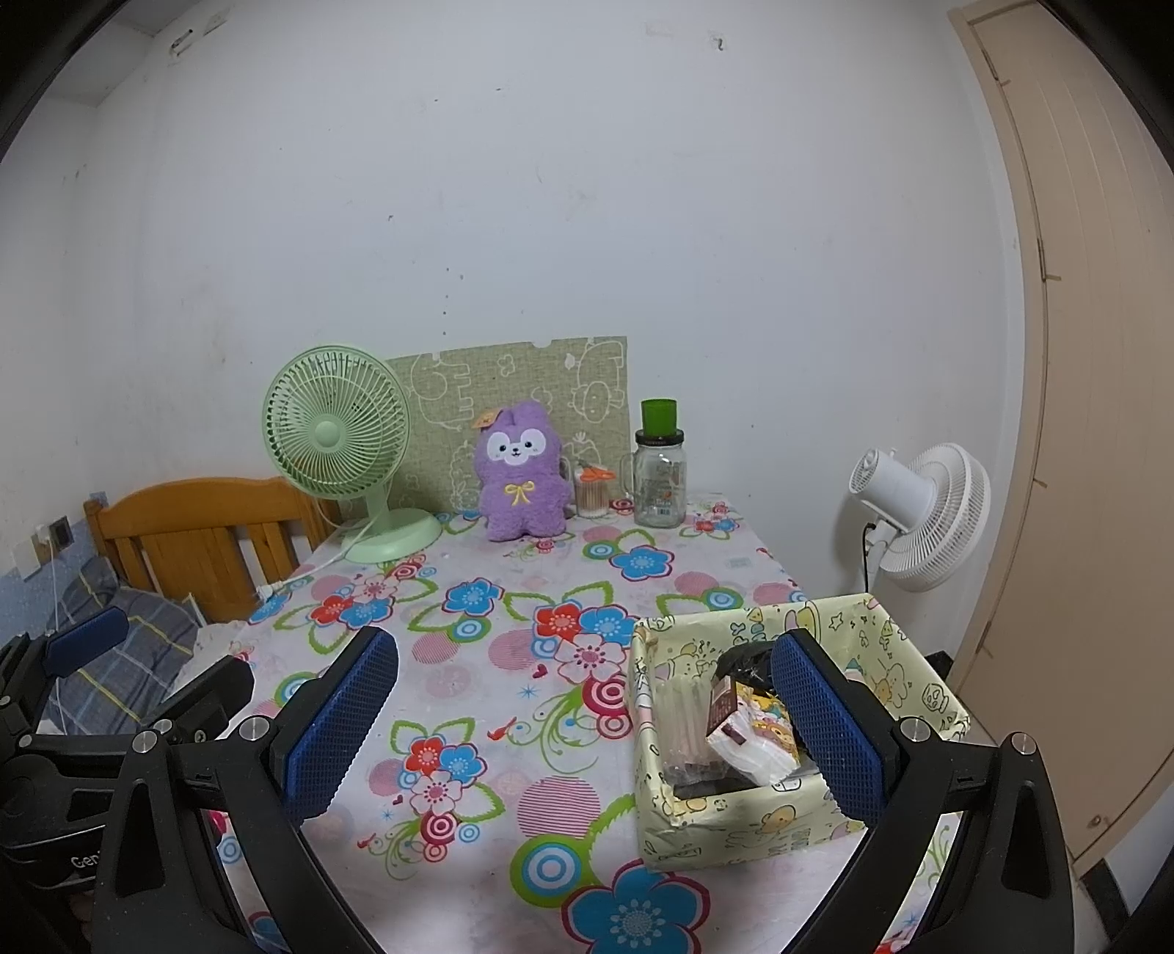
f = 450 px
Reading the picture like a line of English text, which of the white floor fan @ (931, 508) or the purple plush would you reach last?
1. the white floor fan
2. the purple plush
1. the white floor fan

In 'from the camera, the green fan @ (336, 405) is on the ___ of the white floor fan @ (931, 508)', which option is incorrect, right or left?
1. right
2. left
1. right

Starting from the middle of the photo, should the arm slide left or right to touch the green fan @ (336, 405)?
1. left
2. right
1. left

